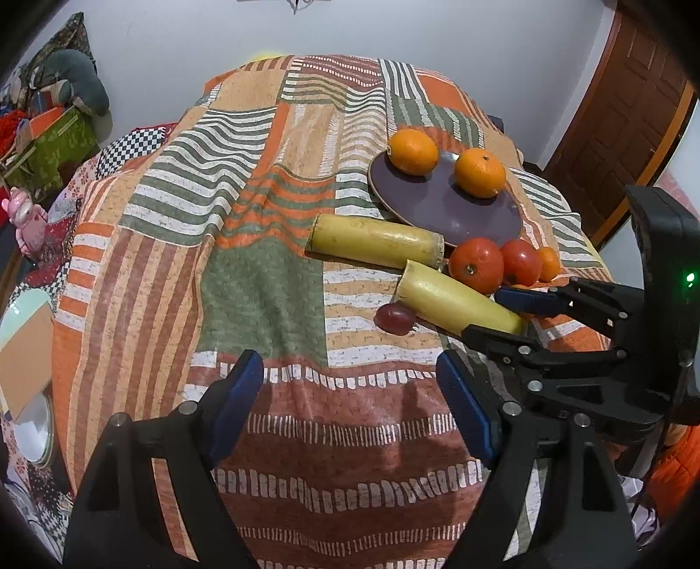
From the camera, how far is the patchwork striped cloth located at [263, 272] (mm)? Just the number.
185
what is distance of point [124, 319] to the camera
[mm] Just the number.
160
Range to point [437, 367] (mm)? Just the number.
113
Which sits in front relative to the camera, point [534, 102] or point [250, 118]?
point [250, 118]
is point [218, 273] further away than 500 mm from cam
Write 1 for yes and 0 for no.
0
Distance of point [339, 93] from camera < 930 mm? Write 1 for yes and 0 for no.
1
